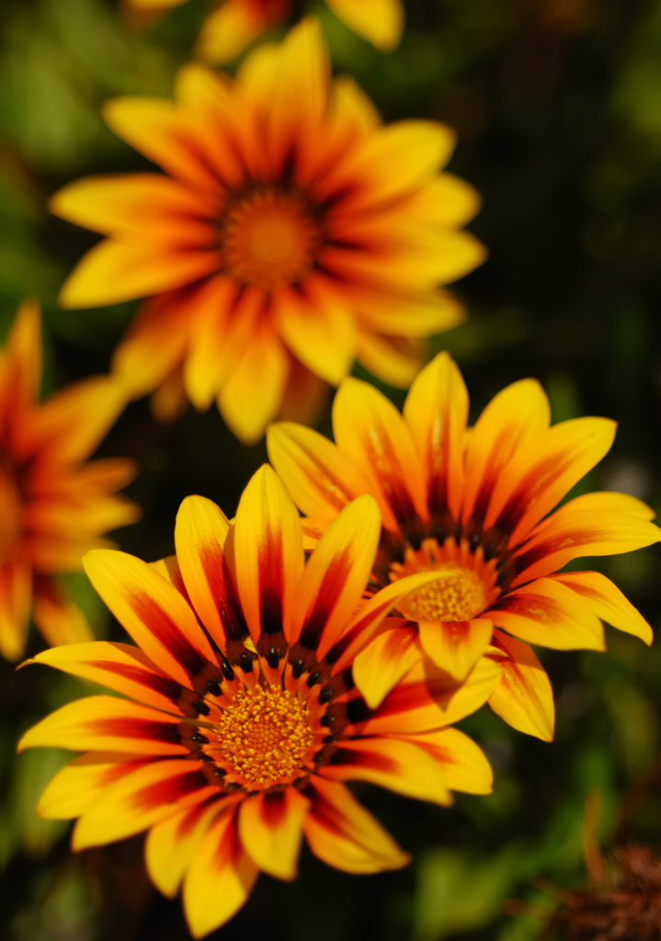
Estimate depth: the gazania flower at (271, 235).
318 mm
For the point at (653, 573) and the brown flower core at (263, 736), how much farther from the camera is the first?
142 mm
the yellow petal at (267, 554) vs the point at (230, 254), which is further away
the point at (230, 254)
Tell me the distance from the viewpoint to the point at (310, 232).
321 mm
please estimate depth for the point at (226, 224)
321 mm
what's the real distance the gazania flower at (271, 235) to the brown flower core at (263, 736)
129 mm
